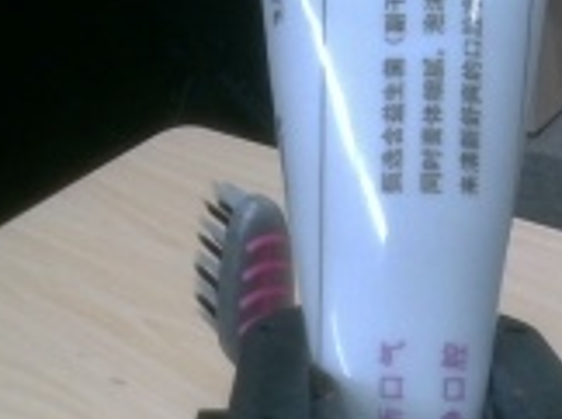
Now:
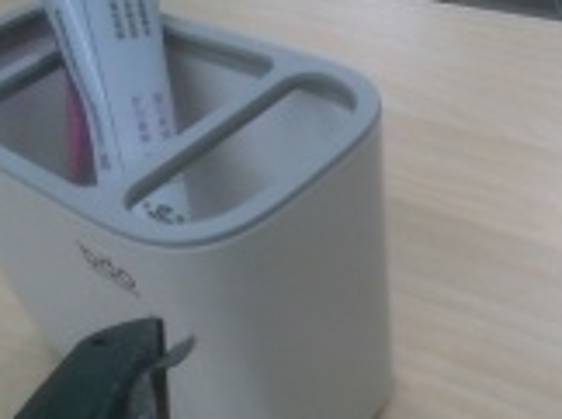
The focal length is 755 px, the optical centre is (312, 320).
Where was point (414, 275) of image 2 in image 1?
out of view
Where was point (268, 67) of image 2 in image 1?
out of view
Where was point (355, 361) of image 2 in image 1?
out of view
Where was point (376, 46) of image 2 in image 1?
out of view
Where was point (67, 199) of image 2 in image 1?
out of view
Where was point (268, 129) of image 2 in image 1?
out of view
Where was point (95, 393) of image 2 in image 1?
on the gripper
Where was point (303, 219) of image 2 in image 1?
out of view
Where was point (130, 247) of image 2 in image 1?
out of view
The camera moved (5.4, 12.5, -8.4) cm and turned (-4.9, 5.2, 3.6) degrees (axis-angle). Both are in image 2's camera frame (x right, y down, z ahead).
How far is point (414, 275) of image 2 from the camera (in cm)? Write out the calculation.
Match in image 1: out of view, so can't triangulate
Depth by eye ≈ 30.5 cm
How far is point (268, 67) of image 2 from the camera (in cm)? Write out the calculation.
Match in image 1: out of view, so can't triangulate
Depth by eye ≈ 21.1 cm
